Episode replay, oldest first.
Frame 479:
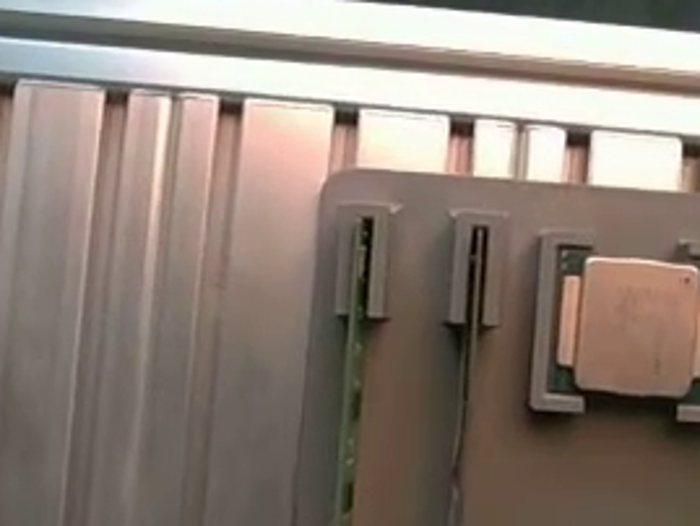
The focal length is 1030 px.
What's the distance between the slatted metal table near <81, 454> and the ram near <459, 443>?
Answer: approximately 129 millimetres
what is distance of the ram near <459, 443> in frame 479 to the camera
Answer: approximately 325 millimetres
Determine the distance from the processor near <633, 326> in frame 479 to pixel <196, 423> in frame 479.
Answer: approximately 149 millimetres
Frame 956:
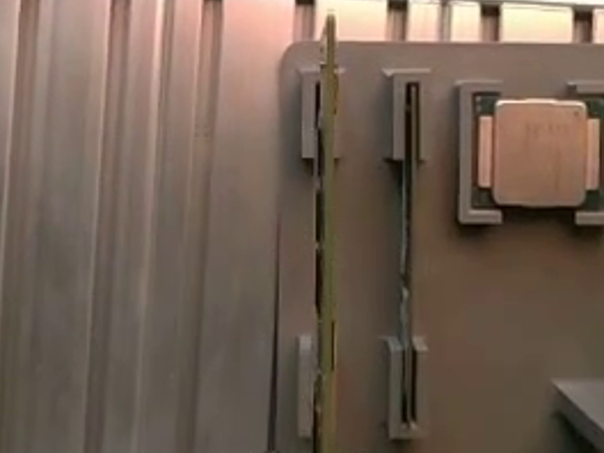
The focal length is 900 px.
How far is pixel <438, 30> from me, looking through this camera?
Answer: approximately 384 millimetres
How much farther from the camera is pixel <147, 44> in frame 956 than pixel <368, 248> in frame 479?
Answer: 59 millimetres
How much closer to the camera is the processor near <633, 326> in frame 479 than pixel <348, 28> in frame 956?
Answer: 59 millimetres
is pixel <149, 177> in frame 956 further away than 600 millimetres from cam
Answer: no
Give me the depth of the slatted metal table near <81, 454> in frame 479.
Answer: approximately 351 millimetres
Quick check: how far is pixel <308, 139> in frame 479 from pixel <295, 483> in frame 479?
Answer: approximately 117 millimetres
